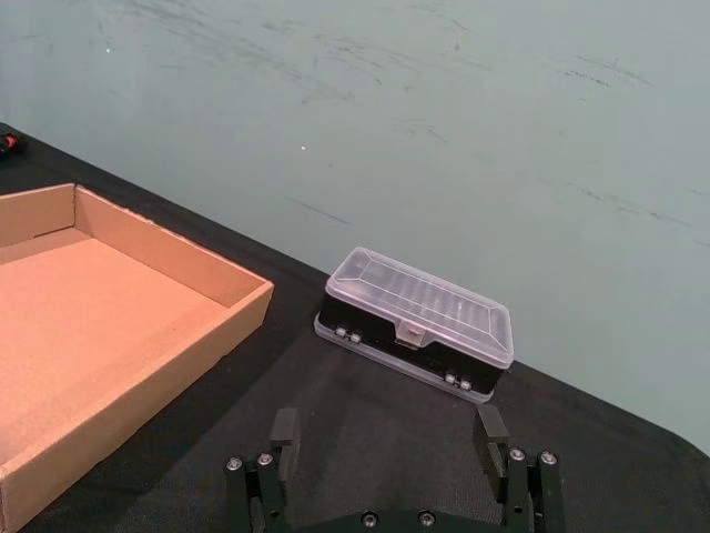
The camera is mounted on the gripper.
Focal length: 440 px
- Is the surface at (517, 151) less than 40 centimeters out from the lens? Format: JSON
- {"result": false}
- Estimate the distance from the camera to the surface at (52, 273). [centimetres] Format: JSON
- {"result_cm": 32.2}
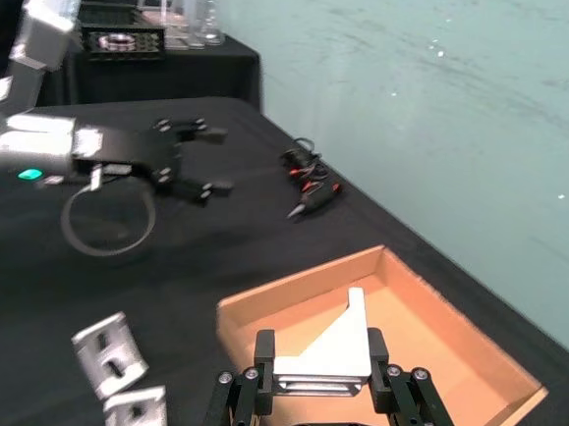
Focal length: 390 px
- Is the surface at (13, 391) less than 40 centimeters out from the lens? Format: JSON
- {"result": true}
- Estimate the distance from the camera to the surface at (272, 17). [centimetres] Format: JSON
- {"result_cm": 120.0}
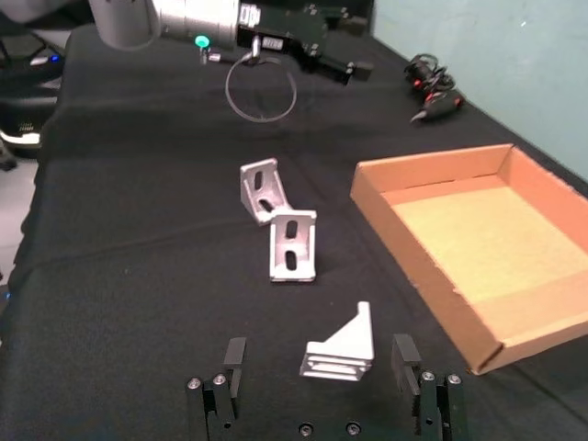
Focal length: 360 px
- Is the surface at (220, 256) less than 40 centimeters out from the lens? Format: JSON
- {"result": true}
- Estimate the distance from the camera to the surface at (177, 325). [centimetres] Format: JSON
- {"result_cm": 25.0}
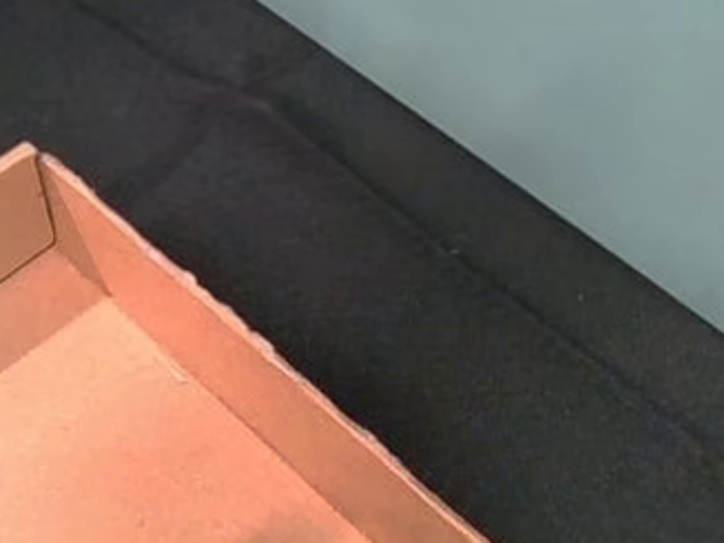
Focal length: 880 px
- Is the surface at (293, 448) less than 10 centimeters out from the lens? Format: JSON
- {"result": false}
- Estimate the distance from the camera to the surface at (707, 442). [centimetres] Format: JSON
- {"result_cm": 25.5}
